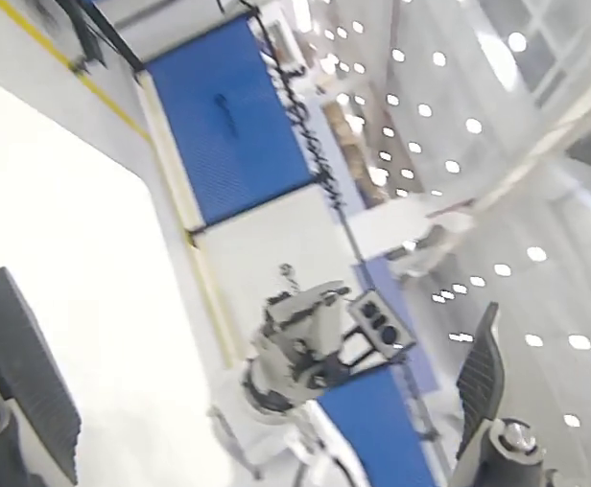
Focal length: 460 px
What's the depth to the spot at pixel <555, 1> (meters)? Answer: About 7.4 metres.
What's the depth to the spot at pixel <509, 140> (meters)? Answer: About 8.3 metres.
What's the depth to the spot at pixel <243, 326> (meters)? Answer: About 3.3 metres.
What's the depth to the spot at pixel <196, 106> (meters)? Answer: About 3.6 metres.
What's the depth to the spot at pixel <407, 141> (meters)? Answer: About 8.8 metres.
